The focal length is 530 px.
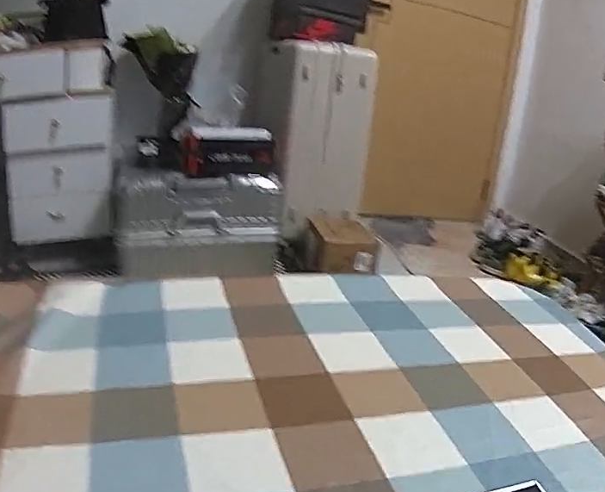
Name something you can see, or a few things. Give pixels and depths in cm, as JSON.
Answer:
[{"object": "checked cloth", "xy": [299, 390], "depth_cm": 40.3}]

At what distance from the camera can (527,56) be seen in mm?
2316

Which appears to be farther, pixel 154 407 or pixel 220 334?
pixel 220 334

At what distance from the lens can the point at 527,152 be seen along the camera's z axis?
2.40m

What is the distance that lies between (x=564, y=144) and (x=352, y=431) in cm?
220.3

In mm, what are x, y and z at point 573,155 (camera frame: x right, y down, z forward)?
(1164, -453, 2095)

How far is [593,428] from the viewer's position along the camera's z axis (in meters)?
0.39

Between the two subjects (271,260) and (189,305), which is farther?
(271,260)

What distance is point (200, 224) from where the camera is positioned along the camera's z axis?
1.47 meters

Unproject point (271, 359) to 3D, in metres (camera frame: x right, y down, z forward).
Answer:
(-0.026, 0.096, 0.442)

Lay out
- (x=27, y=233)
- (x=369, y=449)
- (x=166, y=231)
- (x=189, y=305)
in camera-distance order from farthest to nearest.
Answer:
(x=27, y=233), (x=166, y=231), (x=189, y=305), (x=369, y=449)

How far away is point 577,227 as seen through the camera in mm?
2067

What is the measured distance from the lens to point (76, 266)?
161.7 centimetres

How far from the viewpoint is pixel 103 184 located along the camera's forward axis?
5.257ft

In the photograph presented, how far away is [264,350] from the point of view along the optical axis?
1.491ft

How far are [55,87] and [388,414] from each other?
1.46 meters

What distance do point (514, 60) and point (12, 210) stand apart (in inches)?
86.94

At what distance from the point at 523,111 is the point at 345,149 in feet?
3.94
